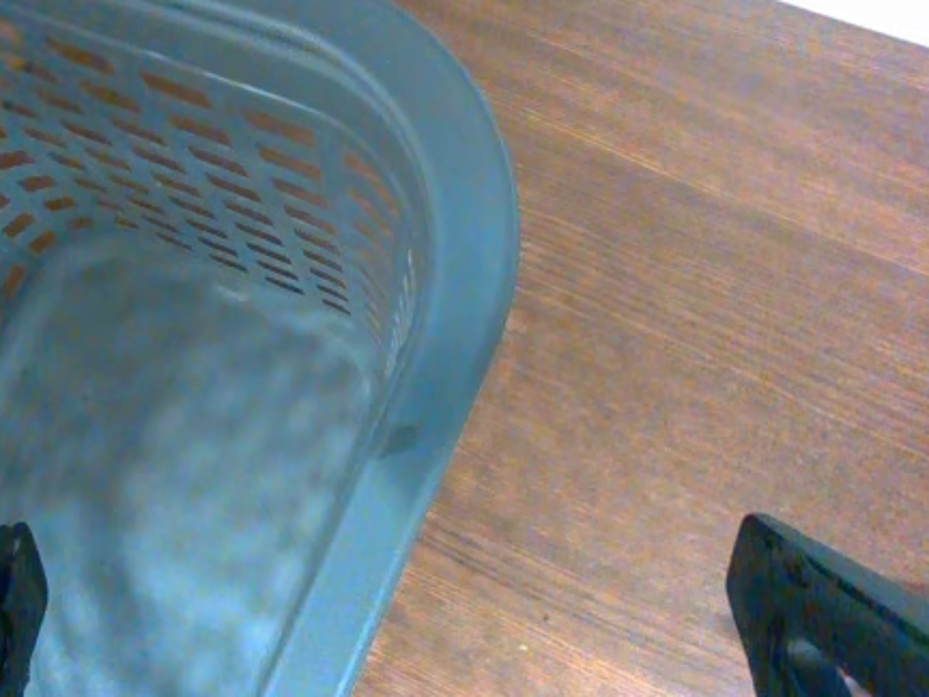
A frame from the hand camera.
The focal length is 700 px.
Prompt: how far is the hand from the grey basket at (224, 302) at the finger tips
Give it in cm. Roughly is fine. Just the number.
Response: 34

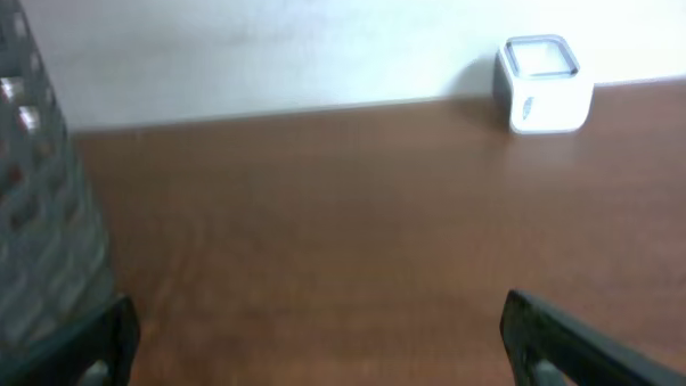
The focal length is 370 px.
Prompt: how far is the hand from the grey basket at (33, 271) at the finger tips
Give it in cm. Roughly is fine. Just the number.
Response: 22

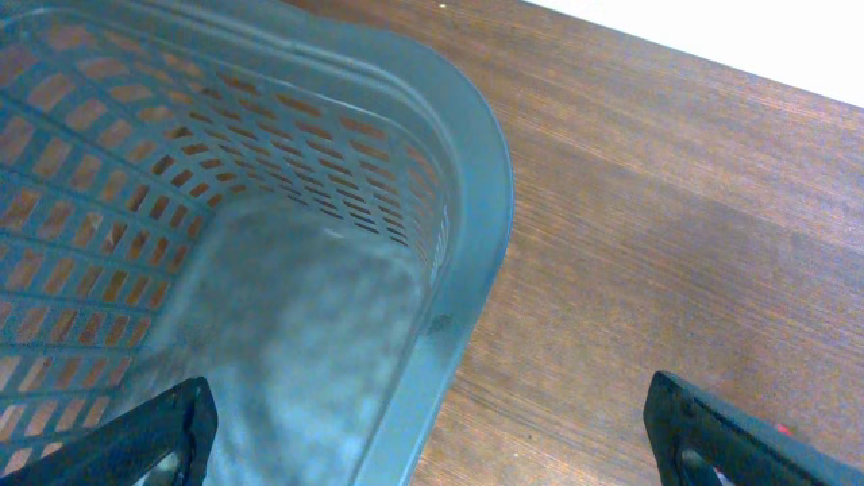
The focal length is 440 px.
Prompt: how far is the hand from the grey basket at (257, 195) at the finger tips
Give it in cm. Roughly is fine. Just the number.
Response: 38

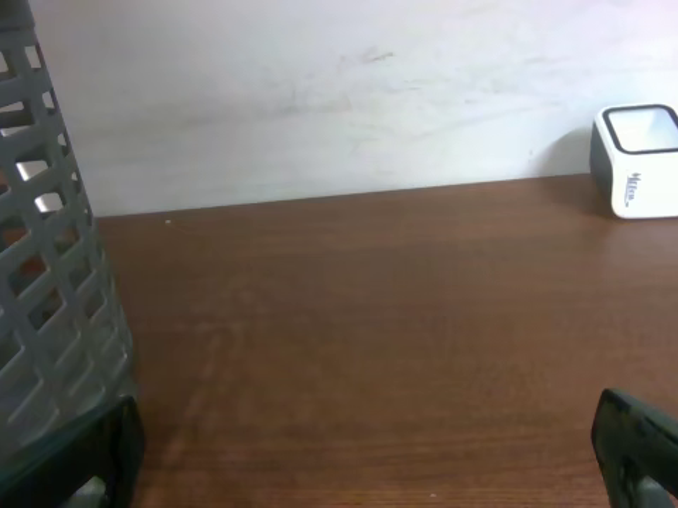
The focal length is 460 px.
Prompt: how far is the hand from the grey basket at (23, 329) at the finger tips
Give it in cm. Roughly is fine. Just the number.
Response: 21

